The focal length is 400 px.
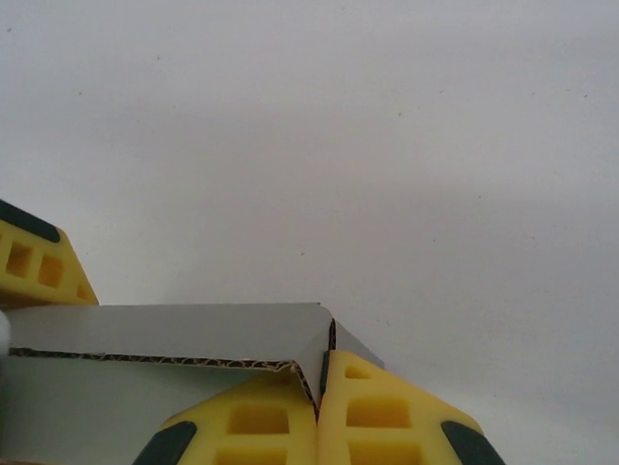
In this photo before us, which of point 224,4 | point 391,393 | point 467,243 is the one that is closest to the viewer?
point 391,393

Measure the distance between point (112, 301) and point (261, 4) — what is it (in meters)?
0.26

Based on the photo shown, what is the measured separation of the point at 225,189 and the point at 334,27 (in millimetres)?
144

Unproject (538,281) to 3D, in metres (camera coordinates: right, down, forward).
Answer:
(0.106, 0.023, 0.180)

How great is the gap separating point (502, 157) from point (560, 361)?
10.4cm

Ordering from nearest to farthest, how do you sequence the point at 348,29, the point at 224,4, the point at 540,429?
1. the point at 540,429
2. the point at 348,29
3. the point at 224,4

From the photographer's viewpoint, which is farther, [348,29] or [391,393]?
[348,29]

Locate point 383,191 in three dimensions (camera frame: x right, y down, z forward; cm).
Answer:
(4.2, -2.3, 22.3)

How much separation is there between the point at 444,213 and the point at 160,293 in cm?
17.4

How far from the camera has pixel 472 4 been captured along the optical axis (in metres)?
0.25

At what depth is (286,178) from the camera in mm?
247

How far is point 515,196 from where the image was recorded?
7.79 inches

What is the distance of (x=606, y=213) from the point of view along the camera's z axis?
18.1 centimetres

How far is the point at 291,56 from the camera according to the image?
0.29 m

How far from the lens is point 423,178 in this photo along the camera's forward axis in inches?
8.57

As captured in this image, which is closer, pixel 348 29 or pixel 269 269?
pixel 269 269

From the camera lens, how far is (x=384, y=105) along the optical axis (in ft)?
0.80

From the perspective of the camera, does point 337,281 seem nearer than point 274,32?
Yes

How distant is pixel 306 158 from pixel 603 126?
0.16 m

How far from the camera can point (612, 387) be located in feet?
0.52

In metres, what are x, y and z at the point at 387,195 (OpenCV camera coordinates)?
(0.044, -0.021, 0.221)

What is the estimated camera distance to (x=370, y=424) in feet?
0.24

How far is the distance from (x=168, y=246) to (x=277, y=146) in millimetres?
96
